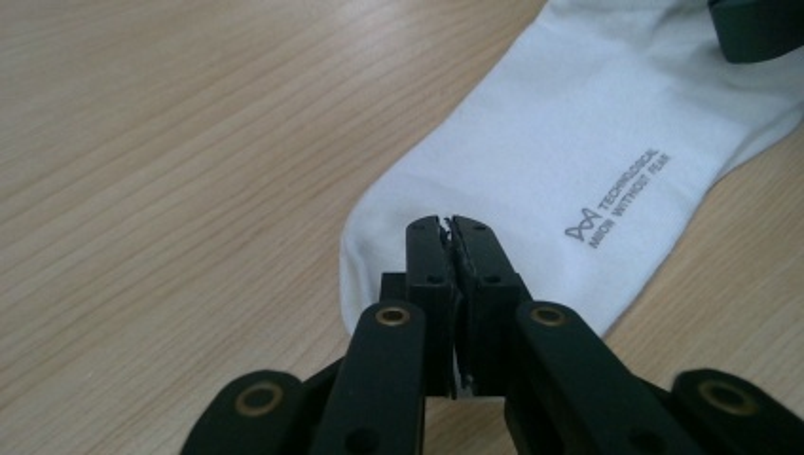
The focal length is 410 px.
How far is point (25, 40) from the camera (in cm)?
19.1
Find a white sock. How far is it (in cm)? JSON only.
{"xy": [579, 156], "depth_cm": 14.5}
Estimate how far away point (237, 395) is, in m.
0.055
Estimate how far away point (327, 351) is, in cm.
11.9
